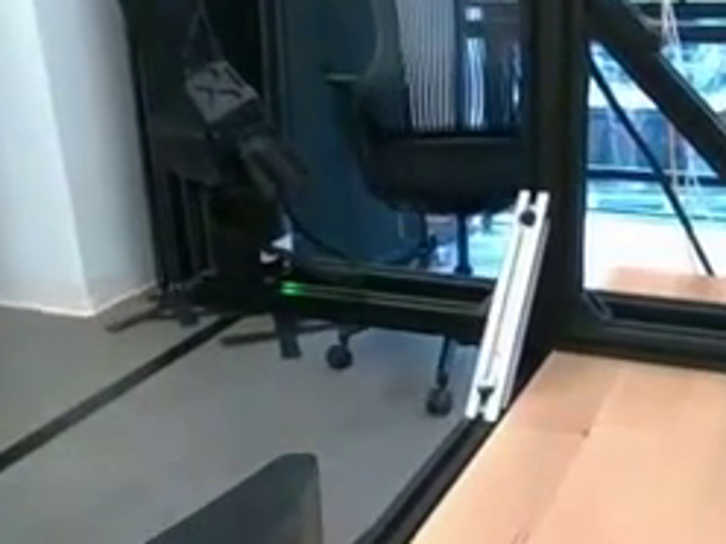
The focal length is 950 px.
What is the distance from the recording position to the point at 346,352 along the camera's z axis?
106.63 inches

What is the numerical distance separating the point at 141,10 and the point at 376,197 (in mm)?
1875

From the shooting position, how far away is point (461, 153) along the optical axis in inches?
96.52

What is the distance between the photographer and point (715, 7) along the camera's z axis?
9.822 feet

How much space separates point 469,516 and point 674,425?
0.482 ft

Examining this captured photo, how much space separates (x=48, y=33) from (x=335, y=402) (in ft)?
4.514

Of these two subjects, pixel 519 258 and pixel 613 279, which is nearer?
pixel 519 258

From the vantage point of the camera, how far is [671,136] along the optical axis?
1.936 ft

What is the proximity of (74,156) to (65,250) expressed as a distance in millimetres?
294

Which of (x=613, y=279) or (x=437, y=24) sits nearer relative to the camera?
(x=613, y=279)

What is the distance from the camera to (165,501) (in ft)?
6.725

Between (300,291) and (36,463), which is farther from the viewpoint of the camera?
(36,463)

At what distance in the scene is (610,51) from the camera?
0.560 metres

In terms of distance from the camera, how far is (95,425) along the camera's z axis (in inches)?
95.00

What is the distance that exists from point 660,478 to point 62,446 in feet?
6.772

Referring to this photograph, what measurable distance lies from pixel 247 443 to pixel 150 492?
0.261 m

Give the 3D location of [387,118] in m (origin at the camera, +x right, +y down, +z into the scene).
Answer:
(0.075, -0.400, 2.539)

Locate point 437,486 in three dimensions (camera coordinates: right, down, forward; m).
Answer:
(0.039, 0.111, 0.482)

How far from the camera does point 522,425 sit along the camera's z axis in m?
0.536

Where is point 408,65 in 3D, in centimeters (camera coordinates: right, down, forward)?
(13.2, -55.2, 260.5)

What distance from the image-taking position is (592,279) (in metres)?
0.635

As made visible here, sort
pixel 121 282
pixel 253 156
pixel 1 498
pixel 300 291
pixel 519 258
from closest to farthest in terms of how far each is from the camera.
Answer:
pixel 519 258 → pixel 253 156 → pixel 300 291 → pixel 1 498 → pixel 121 282

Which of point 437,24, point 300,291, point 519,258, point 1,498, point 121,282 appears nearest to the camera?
point 519,258
